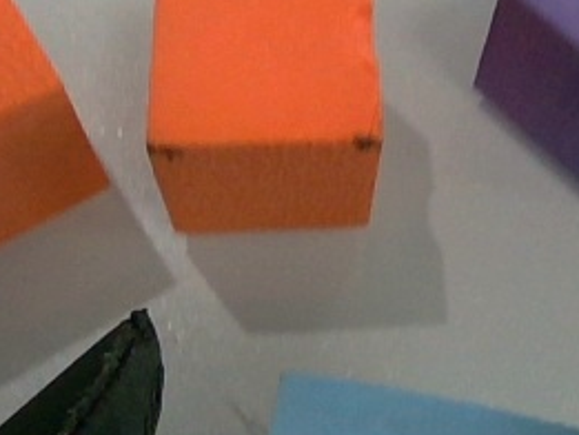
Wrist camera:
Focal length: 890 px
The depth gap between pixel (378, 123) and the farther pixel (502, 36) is 4 cm.
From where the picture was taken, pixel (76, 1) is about 31 cm away.
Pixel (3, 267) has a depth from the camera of 28 cm.
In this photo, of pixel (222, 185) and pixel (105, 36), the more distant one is pixel (105, 36).
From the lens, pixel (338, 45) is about 23 cm away.
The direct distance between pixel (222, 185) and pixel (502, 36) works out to 10 cm.
